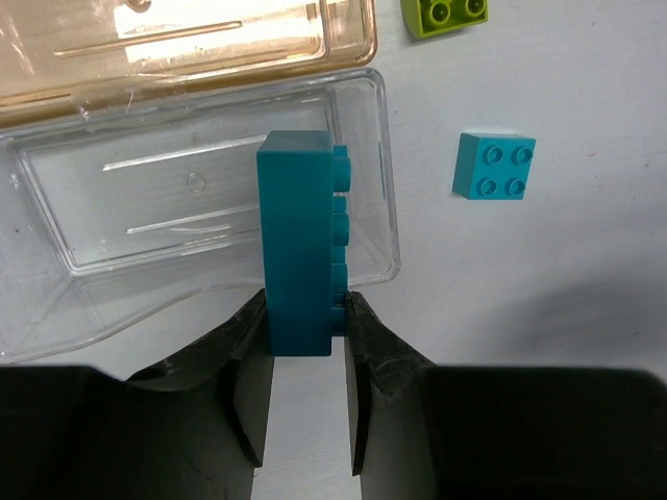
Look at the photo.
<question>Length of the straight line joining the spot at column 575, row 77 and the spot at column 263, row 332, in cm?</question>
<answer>21.4 centimeters.</answer>
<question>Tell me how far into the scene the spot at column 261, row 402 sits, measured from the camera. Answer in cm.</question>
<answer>11.2 centimeters.</answer>
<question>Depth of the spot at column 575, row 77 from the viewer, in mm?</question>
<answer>213 millimeters.</answer>
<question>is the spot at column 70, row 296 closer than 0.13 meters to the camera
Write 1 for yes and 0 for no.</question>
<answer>0</answer>
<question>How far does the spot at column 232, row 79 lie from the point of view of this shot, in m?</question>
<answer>0.136 meters.</answer>
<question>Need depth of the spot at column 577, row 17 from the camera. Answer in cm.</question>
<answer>20.1 centimeters.</answer>
